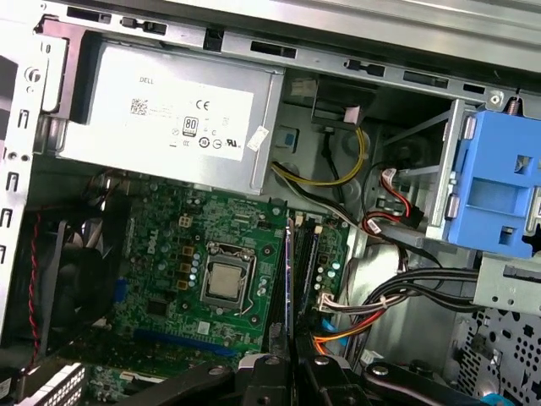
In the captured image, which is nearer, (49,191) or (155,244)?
(49,191)

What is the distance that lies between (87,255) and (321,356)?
0.211 m

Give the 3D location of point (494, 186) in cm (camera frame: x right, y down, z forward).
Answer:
(13.5, -1.3, 19.9)

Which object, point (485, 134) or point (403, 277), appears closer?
point (485, 134)

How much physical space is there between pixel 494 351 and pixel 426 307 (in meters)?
0.073

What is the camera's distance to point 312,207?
356mm

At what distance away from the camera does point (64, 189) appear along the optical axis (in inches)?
9.49

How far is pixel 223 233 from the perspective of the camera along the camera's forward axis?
353 millimetres

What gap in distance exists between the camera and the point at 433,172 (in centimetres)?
22.5

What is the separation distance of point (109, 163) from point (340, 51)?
0.157 metres

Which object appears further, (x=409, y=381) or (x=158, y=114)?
(x=158, y=114)

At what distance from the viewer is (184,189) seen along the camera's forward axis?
352 mm

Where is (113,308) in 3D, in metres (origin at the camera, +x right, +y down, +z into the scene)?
(-0.167, 0.108, 0.356)

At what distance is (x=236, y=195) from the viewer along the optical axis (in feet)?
1.165

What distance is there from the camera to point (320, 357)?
112mm

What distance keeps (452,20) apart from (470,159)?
8.0cm

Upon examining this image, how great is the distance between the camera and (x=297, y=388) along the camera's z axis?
11.6 centimetres

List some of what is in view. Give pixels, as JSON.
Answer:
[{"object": "ram", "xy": [289, 280]}]
